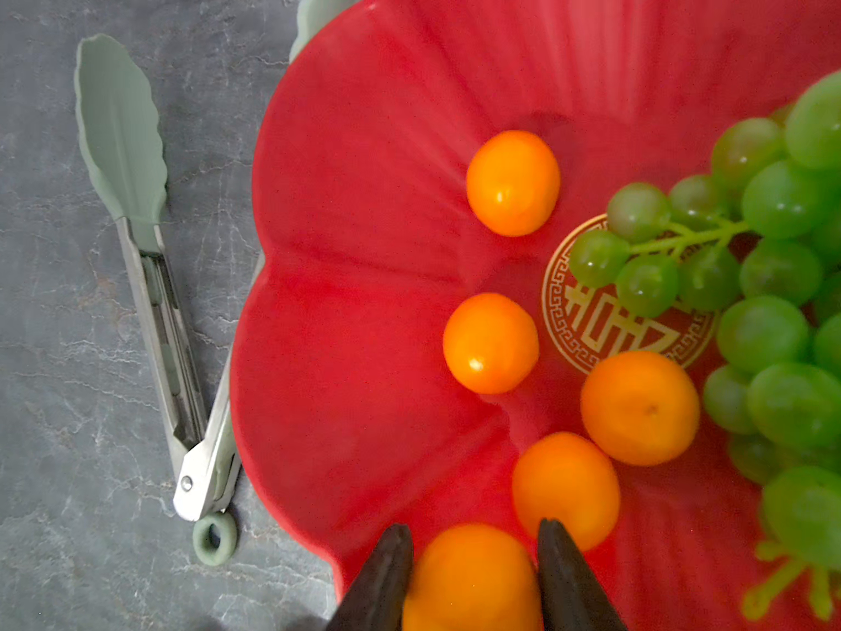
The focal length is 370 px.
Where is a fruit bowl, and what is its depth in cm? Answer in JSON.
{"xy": [355, 229], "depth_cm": 13.5}
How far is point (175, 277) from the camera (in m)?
0.20
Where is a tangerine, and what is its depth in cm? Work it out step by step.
Location: (470, 597)
Endpoints: (408, 593), (539, 593)
Apparent size = 539 - 408 = 131 px
Real size: about 2.7 cm
Depth = focal length * real size / apparent size = 370 * 2.7 / 131 = 7.6 cm
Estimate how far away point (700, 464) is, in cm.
12.2
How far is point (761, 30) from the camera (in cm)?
11.4
